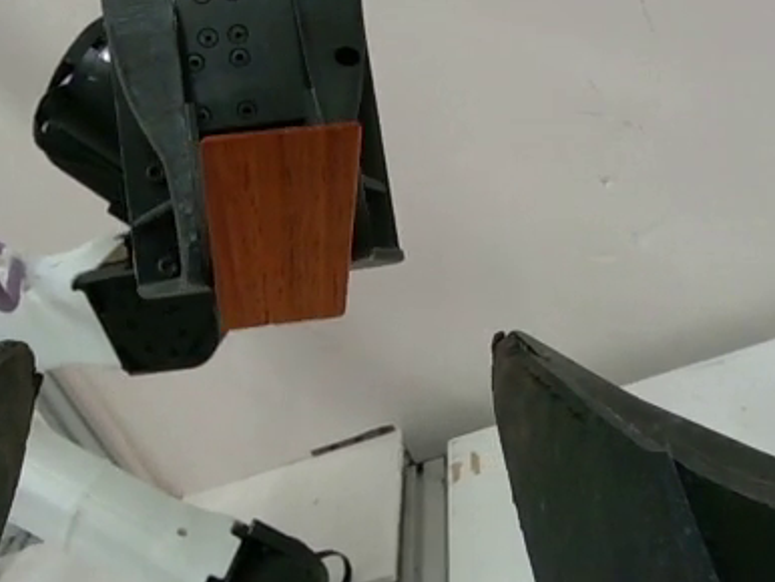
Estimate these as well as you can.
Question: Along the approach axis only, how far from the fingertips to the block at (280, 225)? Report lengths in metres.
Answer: 0.031 m ahead.

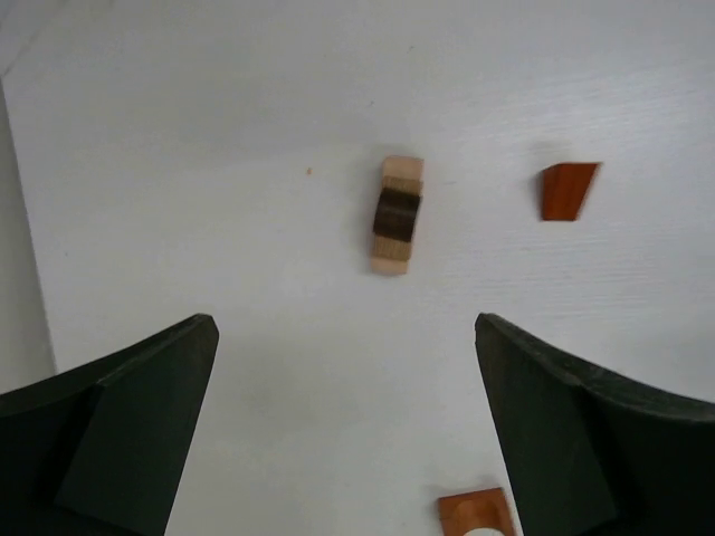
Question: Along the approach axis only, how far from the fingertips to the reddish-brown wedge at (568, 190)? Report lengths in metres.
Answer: 0.187 m ahead.

